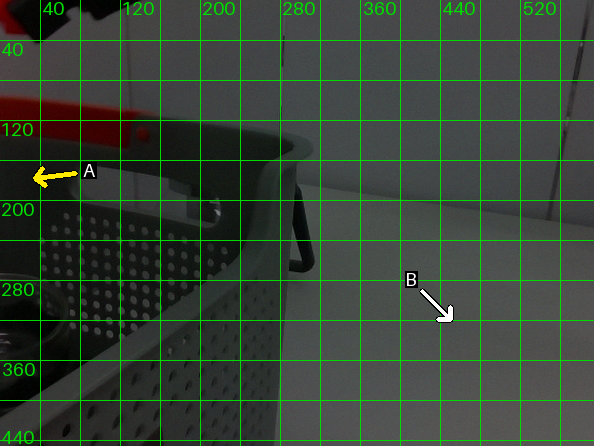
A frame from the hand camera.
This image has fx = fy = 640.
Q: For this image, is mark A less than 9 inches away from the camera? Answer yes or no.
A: no
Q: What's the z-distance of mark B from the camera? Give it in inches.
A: 22.5
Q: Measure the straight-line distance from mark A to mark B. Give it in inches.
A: 14.2
